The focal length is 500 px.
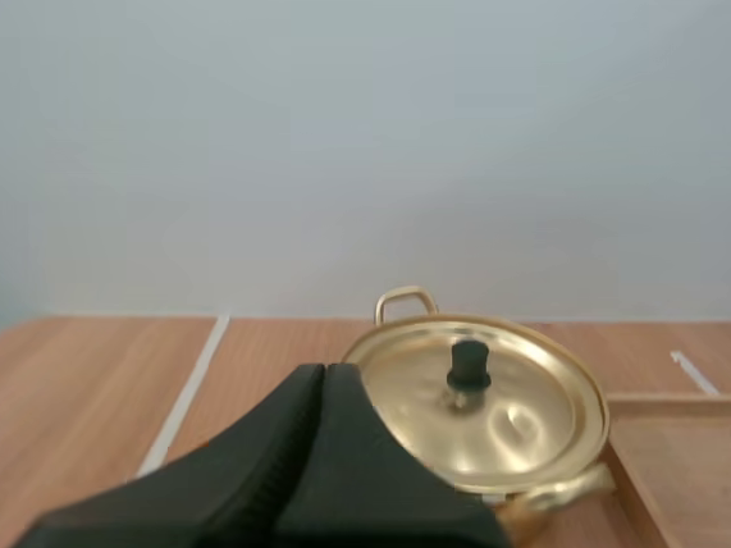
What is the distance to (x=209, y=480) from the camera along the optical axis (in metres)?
0.065

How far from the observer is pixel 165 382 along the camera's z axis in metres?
0.433

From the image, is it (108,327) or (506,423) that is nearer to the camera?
(506,423)

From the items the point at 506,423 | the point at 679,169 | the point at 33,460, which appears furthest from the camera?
the point at 679,169

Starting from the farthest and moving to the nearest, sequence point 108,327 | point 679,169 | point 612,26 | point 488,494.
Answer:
point 108,327 > point 679,169 > point 612,26 > point 488,494

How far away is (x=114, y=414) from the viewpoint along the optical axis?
397 mm

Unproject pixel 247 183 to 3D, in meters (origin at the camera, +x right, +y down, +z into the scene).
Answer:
(-0.109, -0.084, 0.464)

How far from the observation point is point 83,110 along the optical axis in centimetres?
43.5

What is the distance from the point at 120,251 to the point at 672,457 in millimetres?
506

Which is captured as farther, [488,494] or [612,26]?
[612,26]

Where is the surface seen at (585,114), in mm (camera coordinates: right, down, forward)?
(195, -141, 430)

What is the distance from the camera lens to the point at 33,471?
346 mm

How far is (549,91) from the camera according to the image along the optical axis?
42.1 cm

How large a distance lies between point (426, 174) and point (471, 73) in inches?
3.75

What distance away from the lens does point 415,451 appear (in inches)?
10.63

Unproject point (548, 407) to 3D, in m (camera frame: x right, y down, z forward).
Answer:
(0.111, 0.081, 0.300)

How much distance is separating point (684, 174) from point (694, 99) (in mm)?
69

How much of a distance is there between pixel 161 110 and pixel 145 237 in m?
0.126

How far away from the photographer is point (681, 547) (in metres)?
0.266

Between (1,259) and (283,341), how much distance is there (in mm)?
294

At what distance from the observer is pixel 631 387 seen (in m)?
0.426

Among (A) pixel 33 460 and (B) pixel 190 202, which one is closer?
(A) pixel 33 460

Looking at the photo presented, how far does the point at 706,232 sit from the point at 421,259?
28.3 centimetres
